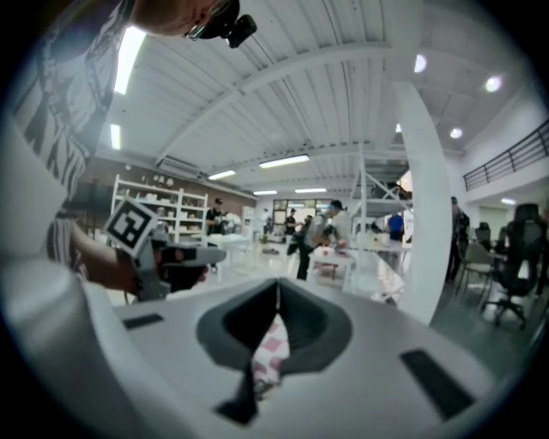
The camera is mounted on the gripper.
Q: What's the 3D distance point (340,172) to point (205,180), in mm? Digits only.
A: 4734
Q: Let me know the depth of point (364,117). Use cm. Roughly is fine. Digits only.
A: 153
